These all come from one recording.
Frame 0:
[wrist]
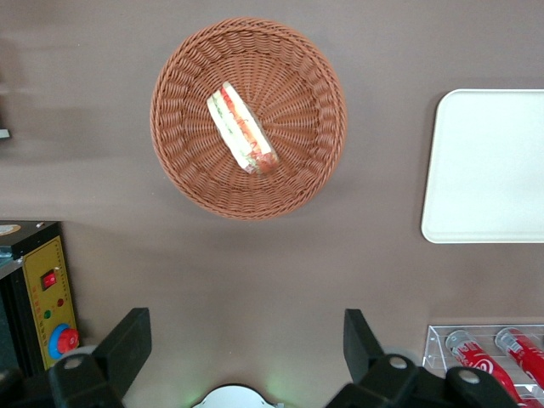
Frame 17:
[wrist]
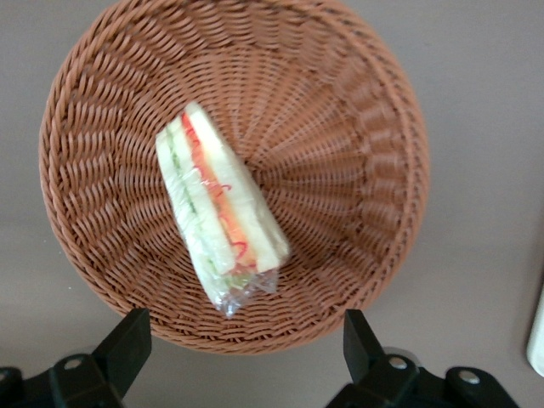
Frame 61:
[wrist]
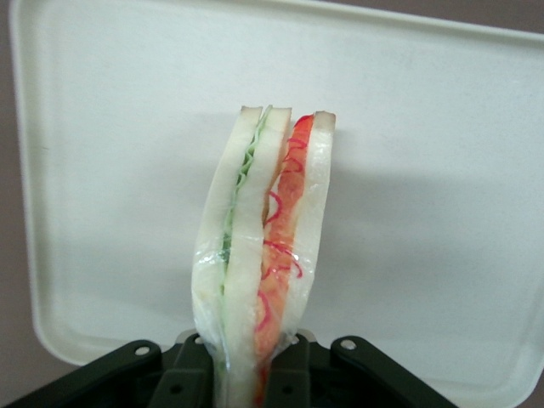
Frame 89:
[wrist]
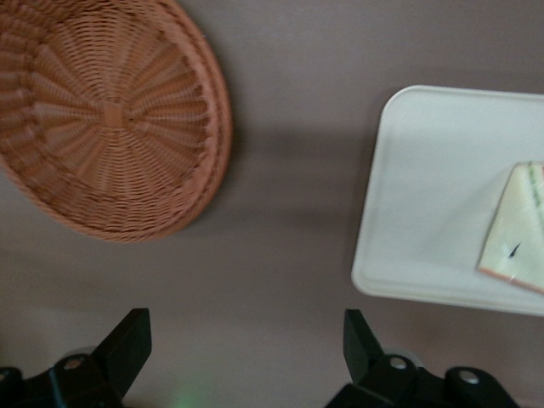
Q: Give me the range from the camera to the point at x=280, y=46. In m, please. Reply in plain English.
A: It's 0.352 m away.
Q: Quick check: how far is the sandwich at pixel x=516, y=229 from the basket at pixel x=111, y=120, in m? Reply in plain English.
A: About 0.506 m.
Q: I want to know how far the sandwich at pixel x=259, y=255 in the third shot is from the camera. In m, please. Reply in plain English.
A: Somewhere near 0.113 m.
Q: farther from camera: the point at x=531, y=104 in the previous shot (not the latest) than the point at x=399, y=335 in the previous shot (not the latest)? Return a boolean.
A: False
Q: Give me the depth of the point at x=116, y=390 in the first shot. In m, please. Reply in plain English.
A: Estimated at 0.117 m.
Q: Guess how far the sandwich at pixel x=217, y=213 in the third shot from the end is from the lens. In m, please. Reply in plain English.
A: Depth: 0.208 m.
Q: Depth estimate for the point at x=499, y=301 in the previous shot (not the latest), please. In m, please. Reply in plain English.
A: 0.241 m or so.
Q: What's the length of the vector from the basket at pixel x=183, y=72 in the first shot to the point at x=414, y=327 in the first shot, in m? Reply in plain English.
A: Best guess: 0.633 m.
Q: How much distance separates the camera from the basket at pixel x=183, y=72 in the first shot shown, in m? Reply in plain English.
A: The camera is 0.488 m from the basket at pixel x=183, y=72 in the first shot shown.
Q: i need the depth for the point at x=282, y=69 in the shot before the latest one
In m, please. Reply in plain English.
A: Looks like 0.201 m.
